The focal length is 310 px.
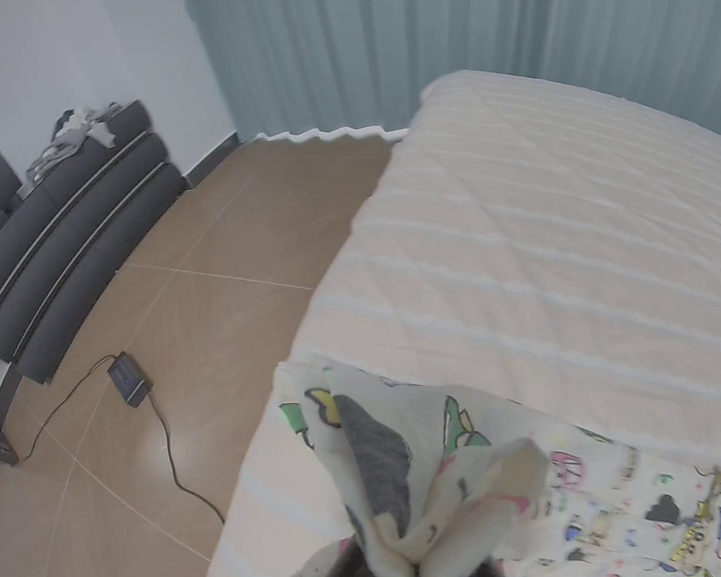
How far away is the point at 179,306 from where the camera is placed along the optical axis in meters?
1.063

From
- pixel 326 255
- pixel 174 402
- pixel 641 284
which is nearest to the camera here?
pixel 641 284

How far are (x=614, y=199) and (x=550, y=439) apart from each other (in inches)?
17.22

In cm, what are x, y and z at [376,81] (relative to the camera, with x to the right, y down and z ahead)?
(4.7, -99.1, 136.0)

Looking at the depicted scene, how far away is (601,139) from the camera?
54.9cm

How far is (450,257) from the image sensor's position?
15.54 inches

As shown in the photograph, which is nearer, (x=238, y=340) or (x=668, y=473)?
(x=668, y=473)

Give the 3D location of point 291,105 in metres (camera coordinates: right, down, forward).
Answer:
(-0.396, -1.001, 1.601)

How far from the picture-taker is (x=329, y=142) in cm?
163.1

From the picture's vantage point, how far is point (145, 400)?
851 mm

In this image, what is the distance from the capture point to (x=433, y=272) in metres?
0.384

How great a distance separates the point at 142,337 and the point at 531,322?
1.214 m

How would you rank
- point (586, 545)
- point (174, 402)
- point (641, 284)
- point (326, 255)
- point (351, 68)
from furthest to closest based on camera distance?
point (351, 68) > point (326, 255) > point (174, 402) > point (641, 284) > point (586, 545)

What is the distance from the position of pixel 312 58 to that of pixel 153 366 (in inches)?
58.49

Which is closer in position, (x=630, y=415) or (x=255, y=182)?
(x=630, y=415)

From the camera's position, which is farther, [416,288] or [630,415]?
[416,288]

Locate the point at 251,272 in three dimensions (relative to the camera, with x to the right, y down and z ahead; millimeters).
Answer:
(-387, -62, 1092)

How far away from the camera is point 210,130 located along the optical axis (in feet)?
5.313

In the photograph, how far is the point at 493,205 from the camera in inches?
17.62

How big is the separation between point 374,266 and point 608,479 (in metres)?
0.360

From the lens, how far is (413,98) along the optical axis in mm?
1362

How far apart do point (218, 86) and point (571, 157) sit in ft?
5.983

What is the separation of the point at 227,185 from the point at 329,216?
702 mm
